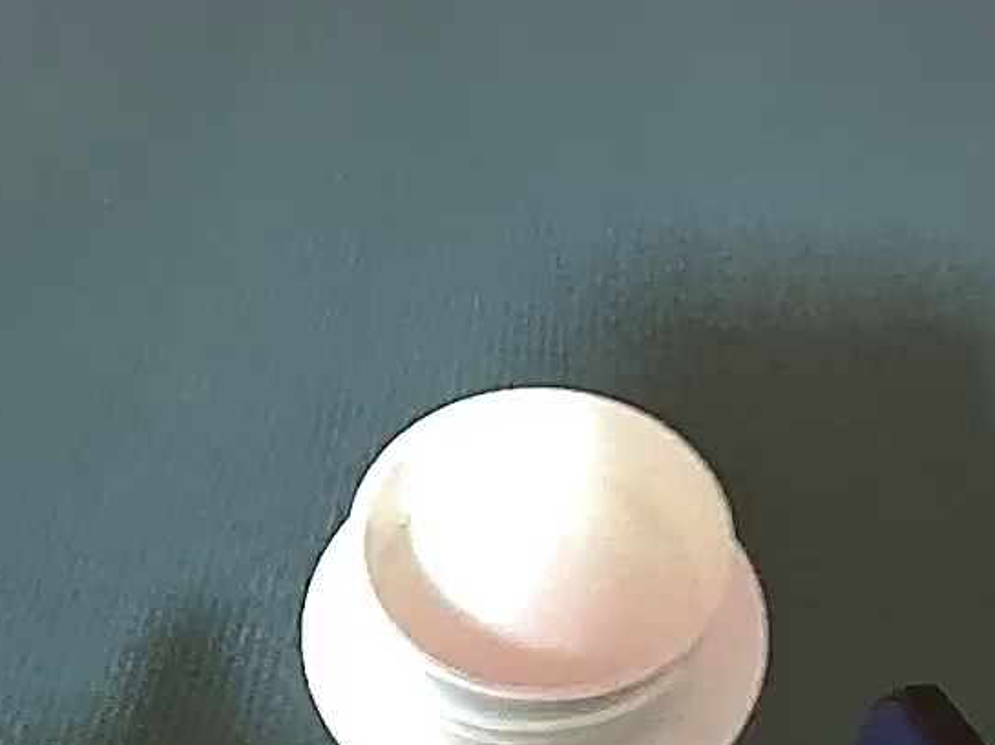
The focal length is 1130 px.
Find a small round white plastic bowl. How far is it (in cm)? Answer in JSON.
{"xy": [537, 608], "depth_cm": 13.6}
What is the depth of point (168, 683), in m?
0.154
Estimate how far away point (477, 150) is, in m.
0.243
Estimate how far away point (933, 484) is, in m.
0.171
